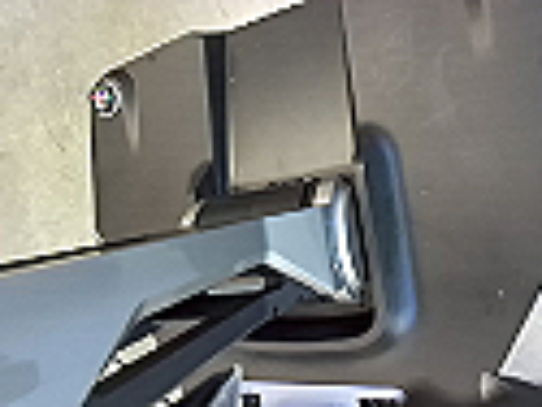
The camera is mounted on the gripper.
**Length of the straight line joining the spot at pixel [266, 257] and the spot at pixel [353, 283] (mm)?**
115 mm

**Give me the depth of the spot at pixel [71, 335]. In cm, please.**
14.9 cm

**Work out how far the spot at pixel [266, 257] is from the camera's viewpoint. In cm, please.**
26.0 cm

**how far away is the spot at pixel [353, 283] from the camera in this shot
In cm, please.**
34.0 cm

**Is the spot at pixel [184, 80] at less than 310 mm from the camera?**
No

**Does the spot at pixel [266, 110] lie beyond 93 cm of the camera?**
No

